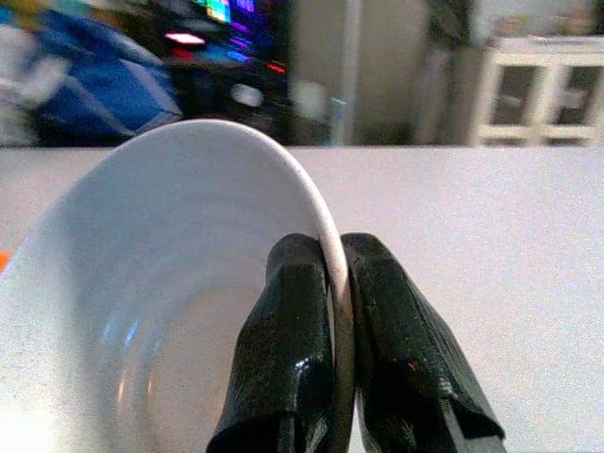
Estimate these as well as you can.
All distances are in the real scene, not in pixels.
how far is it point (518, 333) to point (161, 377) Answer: Estimated: 8.4 in.
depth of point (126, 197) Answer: 5.7 in.
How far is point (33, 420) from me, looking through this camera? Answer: Point (33, 420) sits about 5.1 in away.
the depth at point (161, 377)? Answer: Around 5.6 in.
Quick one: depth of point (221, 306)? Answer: About 5.7 in from the camera.
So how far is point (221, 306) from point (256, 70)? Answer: About 34.6 in.
